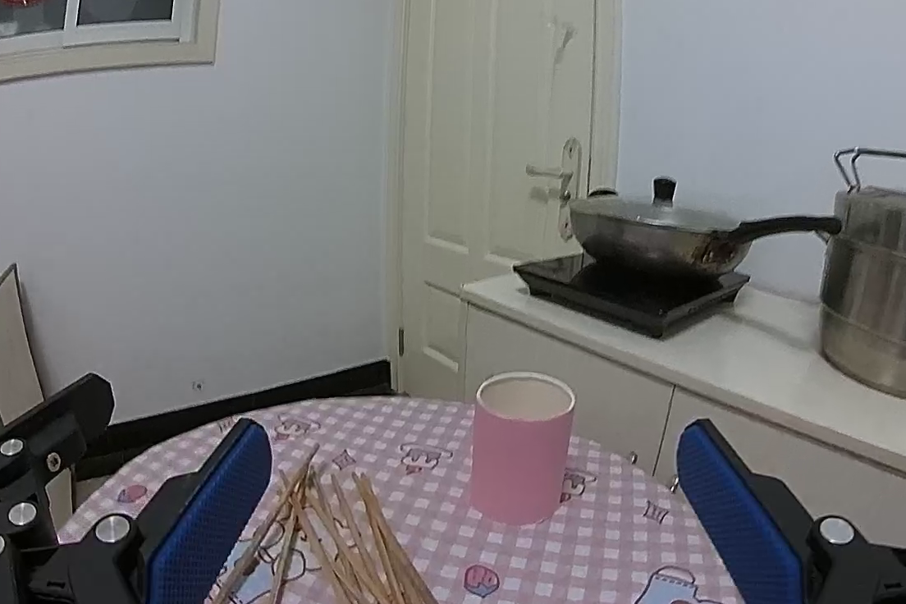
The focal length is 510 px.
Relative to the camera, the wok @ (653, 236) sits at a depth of 26.9 in.
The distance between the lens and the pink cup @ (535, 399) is 17.2 in.
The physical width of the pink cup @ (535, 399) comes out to 3.0 in.
